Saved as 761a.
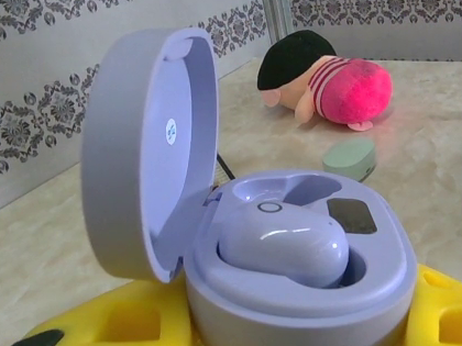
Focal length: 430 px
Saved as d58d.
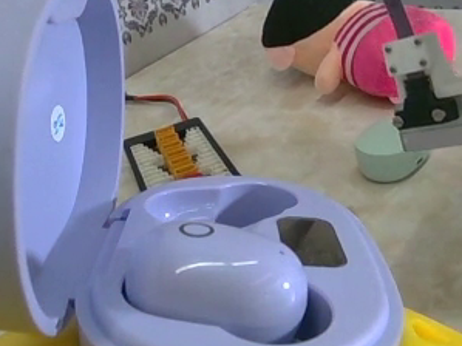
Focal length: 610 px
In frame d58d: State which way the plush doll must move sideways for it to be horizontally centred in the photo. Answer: left
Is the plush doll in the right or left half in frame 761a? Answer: right
